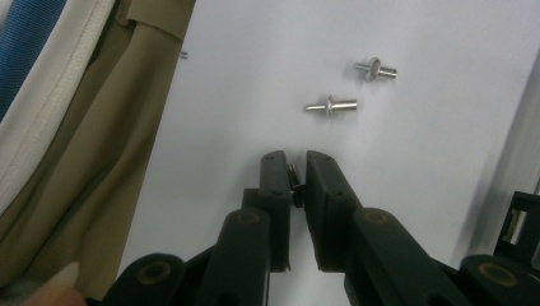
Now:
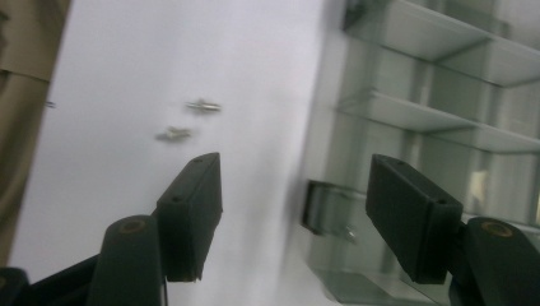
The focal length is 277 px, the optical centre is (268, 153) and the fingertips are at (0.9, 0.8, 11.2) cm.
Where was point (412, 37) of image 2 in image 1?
out of view
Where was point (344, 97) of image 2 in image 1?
out of view
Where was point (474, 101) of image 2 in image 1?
out of view
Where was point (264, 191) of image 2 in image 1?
[439, 200]
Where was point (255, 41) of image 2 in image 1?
out of view
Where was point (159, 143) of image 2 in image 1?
[307, 116]
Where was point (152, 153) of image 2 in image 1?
[297, 130]
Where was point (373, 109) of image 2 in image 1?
out of view
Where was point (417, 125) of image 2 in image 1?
out of view
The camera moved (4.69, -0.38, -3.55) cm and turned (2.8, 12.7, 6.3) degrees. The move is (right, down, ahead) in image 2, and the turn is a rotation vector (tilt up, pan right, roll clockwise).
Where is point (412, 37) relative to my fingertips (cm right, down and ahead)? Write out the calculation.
Same point in image 1: out of view, so can't triangulate
Estimated depth ≈ 15.3 cm
Right of the camera = (x - centre x) * depth / focal length = (412 - 268) * 15.3 / 277 = 8.0 cm
Down from the camera = (y - centre y) * depth / focal length = (37 - 153) * 15.3 / 277 = -6.4 cm
Offset = (right, down, depth) - fingertips = (8.0, -6.4, 15.3) - (0.9, 0.8, 11.2) = (7.1, -7.2, 4.1) cm
Between the fingers? no
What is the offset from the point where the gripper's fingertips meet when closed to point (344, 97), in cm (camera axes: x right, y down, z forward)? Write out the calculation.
Same point in image 1: out of view, so can't triangulate
Estimated depth ≈ 15.3 cm
Right of the camera = (x - centre x) * depth / focal length = (344 - 268) * 15.3 / 277 = 4.2 cm
Down from the camera = (y - centre y) * depth / focal length = (97 - 153) * 15.3 / 277 = -3.1 cm
Offset = (right, down, depth) - fingertips = (4.2, -3.1, 15.3) - (0.9, 0.8, 11.2) = (3.3, -3.9, 4.1) cm
Between the fingers? no
